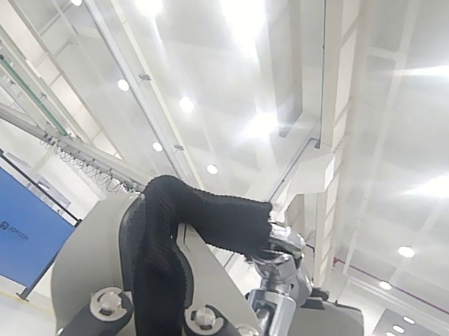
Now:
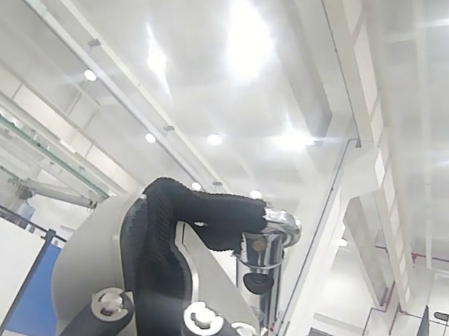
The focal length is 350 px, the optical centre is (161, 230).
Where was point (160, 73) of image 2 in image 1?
[150, 18]
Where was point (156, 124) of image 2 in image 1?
[133, 71]
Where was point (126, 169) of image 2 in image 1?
[91, 111]
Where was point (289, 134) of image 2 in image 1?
[258, 118]
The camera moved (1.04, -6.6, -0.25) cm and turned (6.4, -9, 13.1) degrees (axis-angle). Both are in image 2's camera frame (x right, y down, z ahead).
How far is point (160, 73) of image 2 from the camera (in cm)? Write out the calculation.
In image 1: (150, 18)
Lens distortion: too large to triangulate
Estimated depth ≈ 455.2 cm
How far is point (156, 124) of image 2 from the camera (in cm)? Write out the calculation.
In image 1: (133, 71)
Lens distortion: small
Corrected for the turn = (133, 71) rotated by (-6.4, 9, -13.1) degrees = (158, 121)
Disparity in y = 121 - 124 = -3 px, too small to triangulate
Estimated depth ≈ 494.4 cm
